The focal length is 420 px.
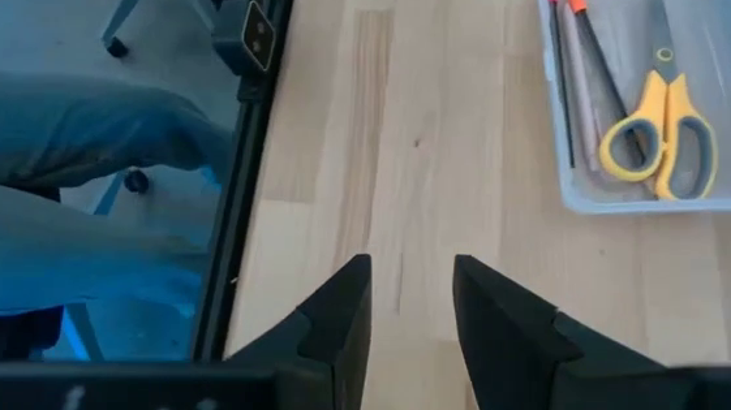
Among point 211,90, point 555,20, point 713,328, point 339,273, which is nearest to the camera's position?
point 339,273

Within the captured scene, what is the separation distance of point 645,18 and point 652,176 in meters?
0.138

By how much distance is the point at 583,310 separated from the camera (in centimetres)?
26.7

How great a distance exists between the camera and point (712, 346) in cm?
24.9

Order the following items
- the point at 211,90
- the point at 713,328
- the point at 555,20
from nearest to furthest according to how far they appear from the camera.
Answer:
the point at 713,328
the point at 555,20
the point at 211,90

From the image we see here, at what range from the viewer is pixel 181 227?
4.079ft

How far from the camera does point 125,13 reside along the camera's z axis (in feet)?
4.619

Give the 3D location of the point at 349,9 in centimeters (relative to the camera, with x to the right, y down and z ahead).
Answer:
(-1.4, -17.7, 37.8)

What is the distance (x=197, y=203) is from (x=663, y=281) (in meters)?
1.211

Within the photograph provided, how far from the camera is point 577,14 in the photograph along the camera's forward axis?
32.2cm

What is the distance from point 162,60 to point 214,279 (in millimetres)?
1395

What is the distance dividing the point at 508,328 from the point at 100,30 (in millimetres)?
1896

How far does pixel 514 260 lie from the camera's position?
28.4cm

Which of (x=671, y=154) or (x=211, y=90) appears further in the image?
(x=211, y=90)

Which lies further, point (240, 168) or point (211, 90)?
point (211, 90)

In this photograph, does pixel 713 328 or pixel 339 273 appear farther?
pixel 713 328

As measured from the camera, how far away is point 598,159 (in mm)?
279

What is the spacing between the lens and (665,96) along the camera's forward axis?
27.7 centimetres

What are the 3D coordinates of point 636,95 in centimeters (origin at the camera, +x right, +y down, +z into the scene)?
(20.0, -8.1, 29.7)

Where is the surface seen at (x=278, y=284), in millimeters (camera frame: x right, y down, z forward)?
(-63, 57, 306)

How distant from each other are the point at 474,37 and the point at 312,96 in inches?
5.73

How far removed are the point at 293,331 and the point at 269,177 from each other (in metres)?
0.278

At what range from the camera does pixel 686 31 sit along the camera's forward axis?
0.304 m
